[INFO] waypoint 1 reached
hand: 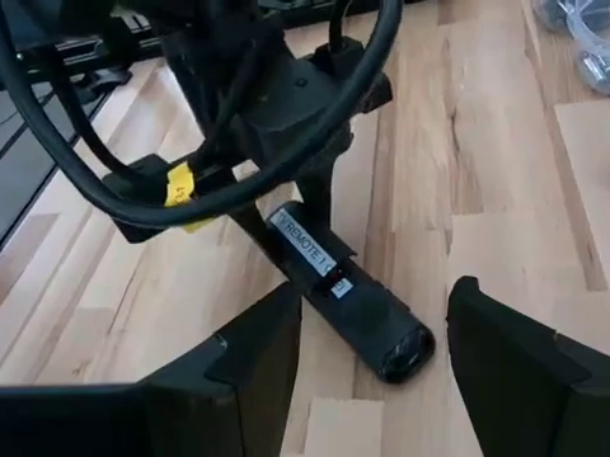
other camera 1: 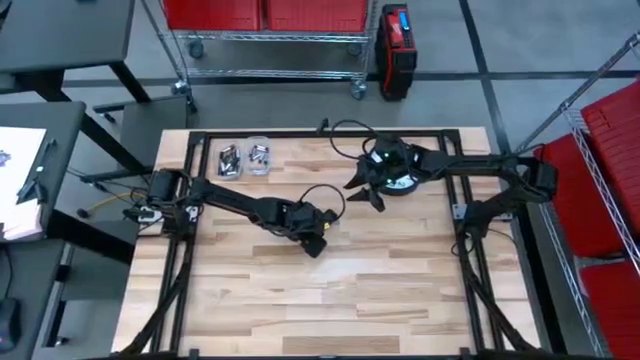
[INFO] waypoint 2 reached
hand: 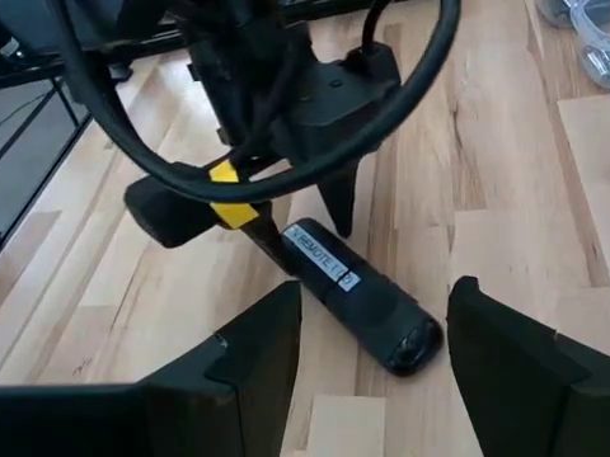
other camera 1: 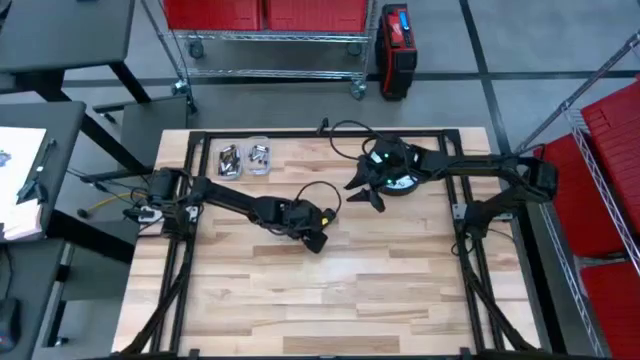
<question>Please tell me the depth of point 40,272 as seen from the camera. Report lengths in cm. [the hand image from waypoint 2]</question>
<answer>40.7cm</answer>
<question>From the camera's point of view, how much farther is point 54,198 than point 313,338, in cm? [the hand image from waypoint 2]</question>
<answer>20.5cm</answer>
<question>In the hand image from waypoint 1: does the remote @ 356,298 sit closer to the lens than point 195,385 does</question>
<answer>no</answer>
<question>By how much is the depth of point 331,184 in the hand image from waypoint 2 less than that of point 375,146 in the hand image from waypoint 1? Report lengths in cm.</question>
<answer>7.8cm</answer>
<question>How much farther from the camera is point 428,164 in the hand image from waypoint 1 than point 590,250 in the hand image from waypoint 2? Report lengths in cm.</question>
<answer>9.0cm</answer>
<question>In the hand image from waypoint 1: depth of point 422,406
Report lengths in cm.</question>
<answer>22.8cm</answer>
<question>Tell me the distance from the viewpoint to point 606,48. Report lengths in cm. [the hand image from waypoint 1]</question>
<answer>33.1cm</answer>
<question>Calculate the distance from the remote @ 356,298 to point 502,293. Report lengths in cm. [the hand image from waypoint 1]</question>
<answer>9.2cm</answer>
